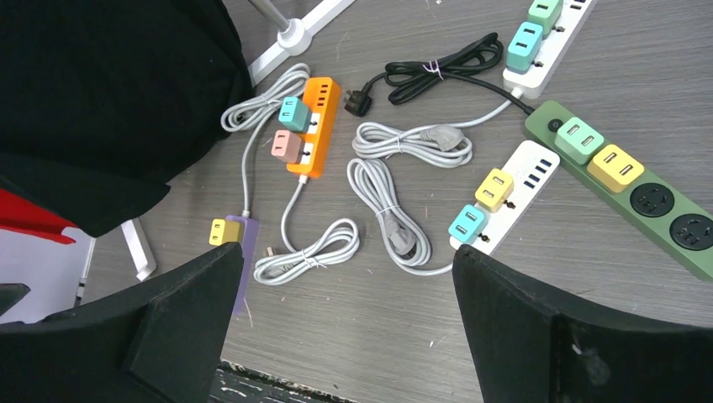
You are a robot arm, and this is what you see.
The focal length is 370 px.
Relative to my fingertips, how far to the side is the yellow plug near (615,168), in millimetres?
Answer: My estimate is 260 mm right.
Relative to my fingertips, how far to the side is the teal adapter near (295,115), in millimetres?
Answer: My estimate is 79 mm left.
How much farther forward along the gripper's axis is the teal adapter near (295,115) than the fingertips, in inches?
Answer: Around 14.4 in to go.
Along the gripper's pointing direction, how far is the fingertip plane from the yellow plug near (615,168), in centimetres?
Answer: 17.0 cm ahead.
